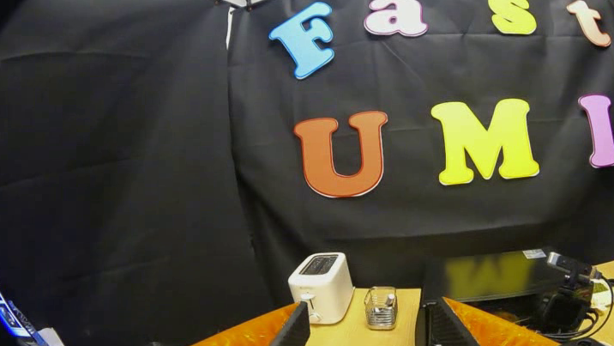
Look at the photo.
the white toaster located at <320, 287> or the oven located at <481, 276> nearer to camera oven
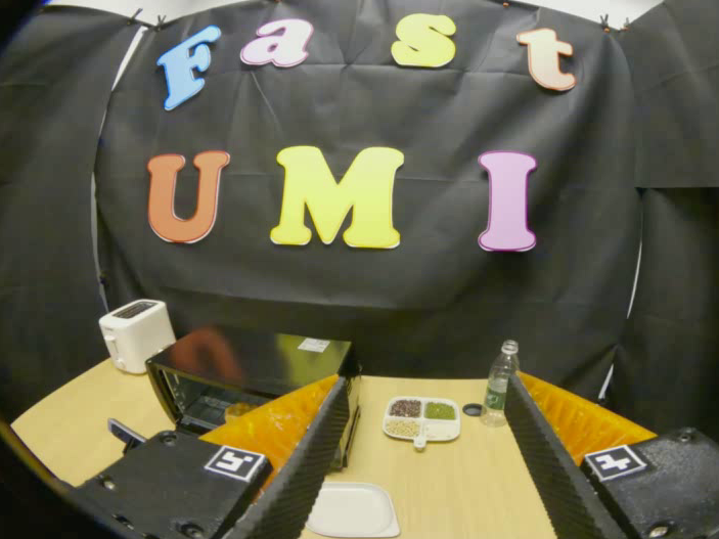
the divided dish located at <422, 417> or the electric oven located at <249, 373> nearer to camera electric oven
